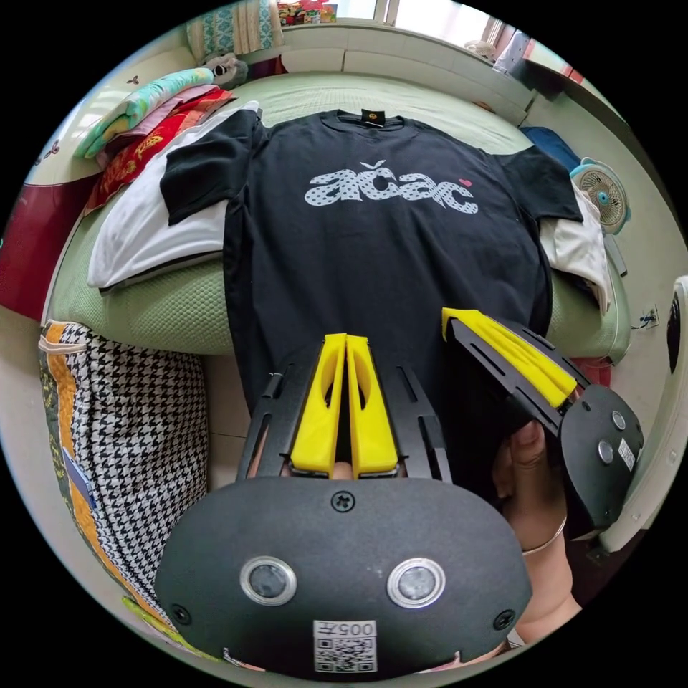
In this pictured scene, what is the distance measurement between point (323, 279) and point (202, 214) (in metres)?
0.201

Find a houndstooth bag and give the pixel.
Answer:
(136, 430)

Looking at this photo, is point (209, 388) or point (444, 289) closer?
point (444, 289)

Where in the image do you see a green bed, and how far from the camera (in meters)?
(173, 308), 0.223 meters

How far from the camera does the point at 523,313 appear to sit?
242 millimetres

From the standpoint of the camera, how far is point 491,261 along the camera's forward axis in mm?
241

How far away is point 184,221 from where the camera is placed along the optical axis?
19.0 cm

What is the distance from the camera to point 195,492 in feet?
1.445

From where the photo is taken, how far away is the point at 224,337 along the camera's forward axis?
24.8 cm

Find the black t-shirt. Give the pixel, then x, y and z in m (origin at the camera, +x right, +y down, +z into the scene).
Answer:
[373,251], at (0.033, -0.119, 0.227)

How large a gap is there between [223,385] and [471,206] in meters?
0.860

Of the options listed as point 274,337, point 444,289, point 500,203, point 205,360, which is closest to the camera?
point 274,337

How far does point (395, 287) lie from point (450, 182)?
27.7 cm

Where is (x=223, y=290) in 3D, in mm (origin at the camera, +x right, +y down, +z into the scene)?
(-159, -76, 226)

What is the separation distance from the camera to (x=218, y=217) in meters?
0.199

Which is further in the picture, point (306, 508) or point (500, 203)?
point (500, 203)

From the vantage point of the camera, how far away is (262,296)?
20.8 cm

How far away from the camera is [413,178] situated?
25.8 cm

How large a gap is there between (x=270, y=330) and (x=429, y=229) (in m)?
0.247

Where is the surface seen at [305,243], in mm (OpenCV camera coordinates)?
(-49, -130, 224)
